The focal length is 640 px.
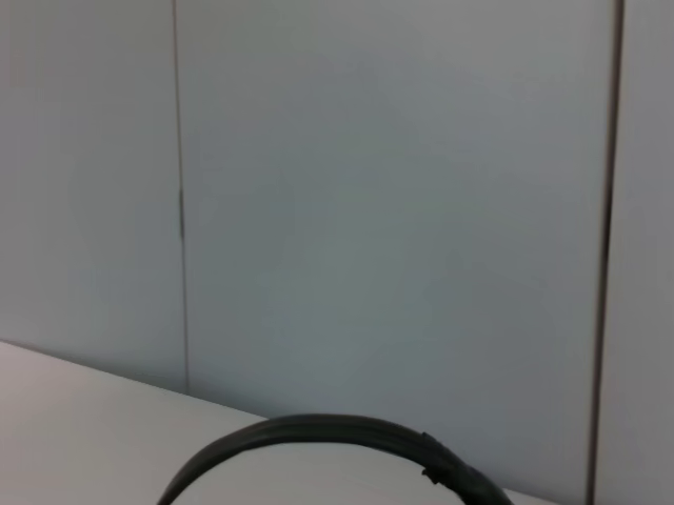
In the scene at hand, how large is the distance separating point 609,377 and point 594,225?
0.099 m

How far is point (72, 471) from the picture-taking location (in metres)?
0.470

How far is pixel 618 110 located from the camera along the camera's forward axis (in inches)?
15.44

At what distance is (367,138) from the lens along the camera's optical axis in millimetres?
498

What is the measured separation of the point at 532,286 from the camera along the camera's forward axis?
0.437 m

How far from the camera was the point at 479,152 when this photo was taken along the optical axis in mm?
447

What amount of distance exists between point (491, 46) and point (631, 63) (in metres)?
0.091

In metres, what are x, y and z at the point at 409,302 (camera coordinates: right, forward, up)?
(0.050, 0.494, -0.038)

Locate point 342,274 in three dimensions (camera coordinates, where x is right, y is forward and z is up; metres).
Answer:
(-0.001, 0.527, -0.017)

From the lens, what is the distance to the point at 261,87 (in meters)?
0.551

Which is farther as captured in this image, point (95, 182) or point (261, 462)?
point (95, 182)

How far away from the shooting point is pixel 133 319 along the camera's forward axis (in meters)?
0.679

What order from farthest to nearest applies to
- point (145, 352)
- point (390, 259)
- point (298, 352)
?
point (145, 352) → point (298, 352) → point (390, 259)

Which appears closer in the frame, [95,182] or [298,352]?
[298,352]

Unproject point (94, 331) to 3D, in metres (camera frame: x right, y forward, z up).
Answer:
(-0.278, 0.716, -0.087)

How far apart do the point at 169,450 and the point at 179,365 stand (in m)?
0.154

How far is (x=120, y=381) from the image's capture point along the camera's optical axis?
668mm

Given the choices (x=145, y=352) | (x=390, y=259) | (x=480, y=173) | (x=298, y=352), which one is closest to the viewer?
(x=480, y=173)

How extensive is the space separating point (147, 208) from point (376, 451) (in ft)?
1.089

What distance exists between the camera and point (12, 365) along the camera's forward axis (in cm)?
71.8

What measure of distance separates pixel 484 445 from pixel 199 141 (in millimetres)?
366

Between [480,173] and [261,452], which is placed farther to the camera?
[261,452]

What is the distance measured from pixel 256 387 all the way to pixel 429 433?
0.587 feet
